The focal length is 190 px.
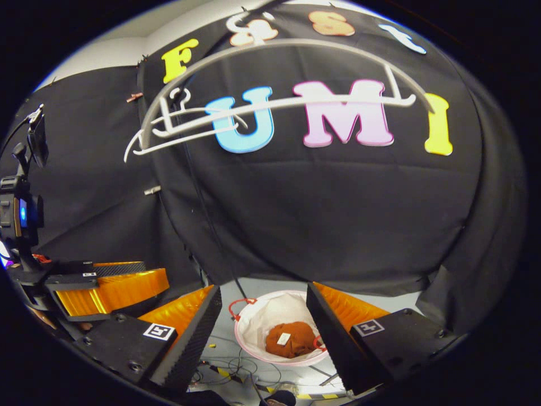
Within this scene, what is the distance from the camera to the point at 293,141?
0.66 m

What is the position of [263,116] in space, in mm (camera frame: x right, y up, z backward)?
(-23, 392, -640)

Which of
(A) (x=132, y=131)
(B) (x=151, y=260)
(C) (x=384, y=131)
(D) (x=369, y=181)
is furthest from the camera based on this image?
(B) (x=151, y=260)

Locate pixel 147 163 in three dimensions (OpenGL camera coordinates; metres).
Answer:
(-0.698, 0.267, -0.833)

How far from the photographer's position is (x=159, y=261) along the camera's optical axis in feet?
3.34

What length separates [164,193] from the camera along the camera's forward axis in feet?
3.00

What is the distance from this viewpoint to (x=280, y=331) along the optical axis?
0.60 meters

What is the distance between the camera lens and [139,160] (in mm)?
796

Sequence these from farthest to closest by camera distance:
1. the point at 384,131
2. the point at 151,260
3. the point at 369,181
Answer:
1. the point at 151,260
2. the point at 369,181
3. the point at 384,131

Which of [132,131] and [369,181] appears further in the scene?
[132,131]

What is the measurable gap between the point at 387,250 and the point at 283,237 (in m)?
0.55

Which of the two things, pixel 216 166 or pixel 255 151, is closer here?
pixel 255 151

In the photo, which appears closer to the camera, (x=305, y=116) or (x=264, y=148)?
(x=305, y=116)

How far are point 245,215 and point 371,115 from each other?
77.8cm

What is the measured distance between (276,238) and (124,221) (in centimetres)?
93.4

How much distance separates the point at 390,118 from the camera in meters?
0.47

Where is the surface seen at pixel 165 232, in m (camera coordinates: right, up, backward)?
(-0.665, -0.212, -0.993)

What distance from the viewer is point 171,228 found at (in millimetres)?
1008

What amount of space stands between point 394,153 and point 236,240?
3.223ft

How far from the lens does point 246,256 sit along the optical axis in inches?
44.50

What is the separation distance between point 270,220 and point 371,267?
636 millimetres

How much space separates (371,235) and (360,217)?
0.13 metres

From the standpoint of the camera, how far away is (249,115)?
653mm
